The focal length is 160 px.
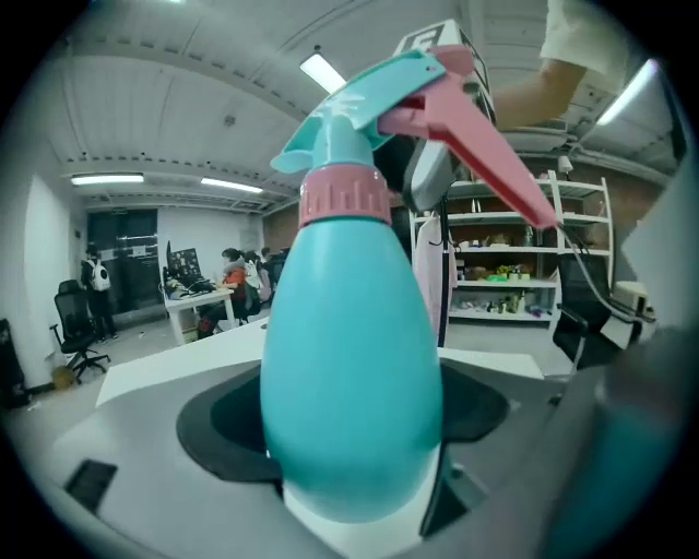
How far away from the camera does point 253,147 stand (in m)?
2.11

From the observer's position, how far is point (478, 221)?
1798mm

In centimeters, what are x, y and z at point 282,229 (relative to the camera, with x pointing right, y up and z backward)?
(-186.2, 143.2, -442.4)

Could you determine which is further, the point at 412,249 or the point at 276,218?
the point at 276,218

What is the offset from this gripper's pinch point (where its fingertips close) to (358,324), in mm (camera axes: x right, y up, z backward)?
(-5, 39, 60)

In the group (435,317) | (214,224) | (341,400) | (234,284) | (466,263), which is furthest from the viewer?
(214,224)

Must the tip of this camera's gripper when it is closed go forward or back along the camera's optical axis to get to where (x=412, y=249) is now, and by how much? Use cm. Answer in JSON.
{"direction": "forward", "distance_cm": 221.1}

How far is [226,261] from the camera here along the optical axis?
1747mm

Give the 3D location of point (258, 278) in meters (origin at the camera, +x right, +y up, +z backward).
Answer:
(-1.101, 0.012, -1.892)

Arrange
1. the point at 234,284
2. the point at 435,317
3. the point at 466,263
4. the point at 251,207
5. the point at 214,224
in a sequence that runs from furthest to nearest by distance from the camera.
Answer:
the point at 251,207
the point at 214,224
the point at 466,263
the point at 234,284
the point at 435,317

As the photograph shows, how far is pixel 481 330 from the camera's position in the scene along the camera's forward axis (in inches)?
68.73

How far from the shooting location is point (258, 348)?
1.236 feet

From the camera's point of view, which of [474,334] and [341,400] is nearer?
[341,400]

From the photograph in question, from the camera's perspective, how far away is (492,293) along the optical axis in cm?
196.5

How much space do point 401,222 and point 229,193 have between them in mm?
3930

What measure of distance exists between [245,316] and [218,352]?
1783mm

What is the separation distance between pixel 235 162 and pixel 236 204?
186.9 cm

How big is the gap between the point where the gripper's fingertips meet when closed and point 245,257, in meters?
2.32

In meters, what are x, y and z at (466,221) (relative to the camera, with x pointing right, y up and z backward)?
(1.601, 0.793, -1.869)

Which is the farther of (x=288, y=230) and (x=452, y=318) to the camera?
(x=288, y=230)

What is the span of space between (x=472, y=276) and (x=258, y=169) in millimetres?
4302

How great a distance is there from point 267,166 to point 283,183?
820 millimetres

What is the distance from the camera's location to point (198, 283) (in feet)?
3.86

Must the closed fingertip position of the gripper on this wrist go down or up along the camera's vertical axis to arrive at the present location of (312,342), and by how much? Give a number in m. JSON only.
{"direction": "up", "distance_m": 0.033}

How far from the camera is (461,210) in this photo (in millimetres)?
2061

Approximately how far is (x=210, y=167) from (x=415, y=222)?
380.1cm

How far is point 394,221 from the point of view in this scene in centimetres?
248.7
